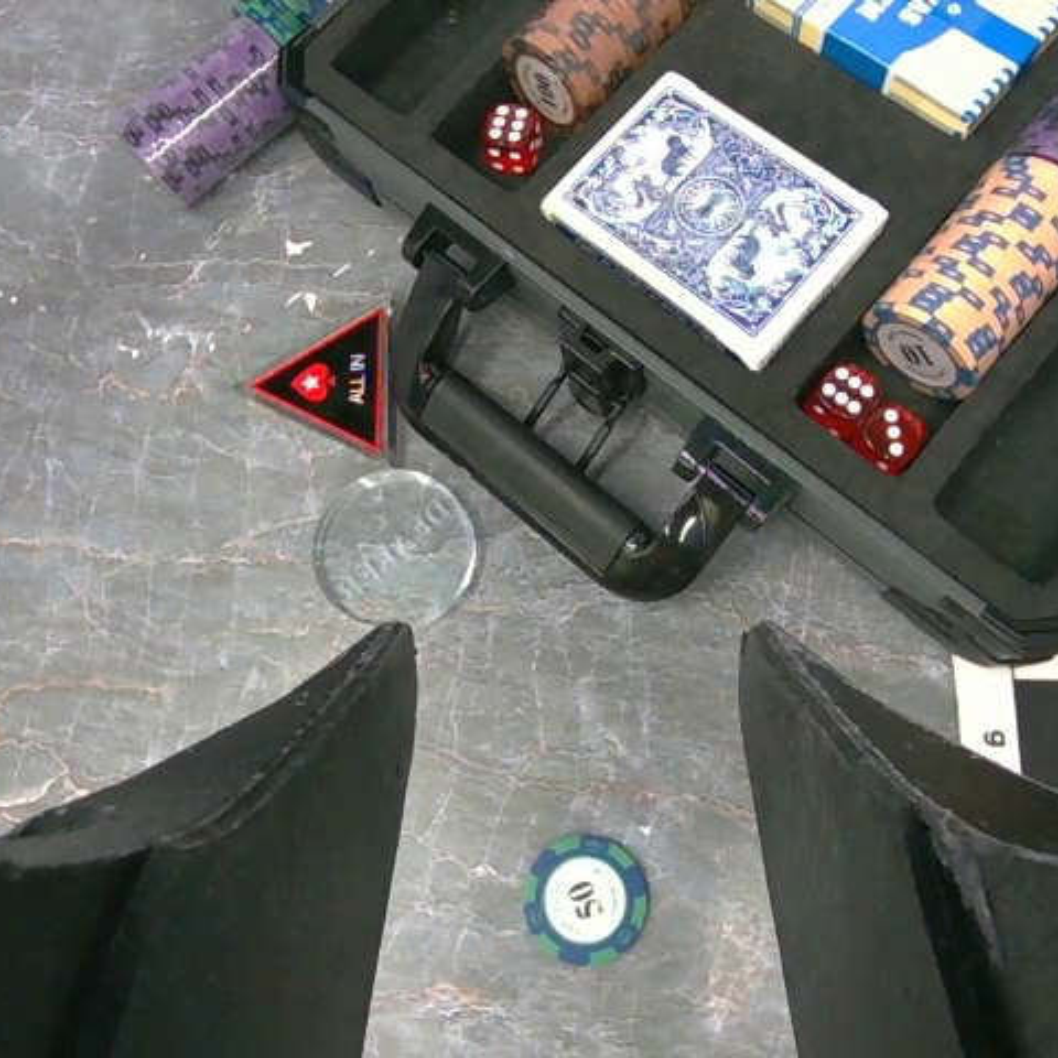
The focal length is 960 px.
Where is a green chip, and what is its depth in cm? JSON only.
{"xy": [585, 898], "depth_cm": 30.7}
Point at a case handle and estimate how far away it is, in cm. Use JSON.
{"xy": [549, 452], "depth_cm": 32.5}
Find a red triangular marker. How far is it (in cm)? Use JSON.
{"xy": [329, 380], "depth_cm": 35.6}
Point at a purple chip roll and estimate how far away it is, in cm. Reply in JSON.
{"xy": [208, 106], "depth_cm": 35.7}
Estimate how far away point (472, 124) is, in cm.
33.6
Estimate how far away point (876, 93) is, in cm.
31.6
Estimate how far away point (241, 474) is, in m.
0.356
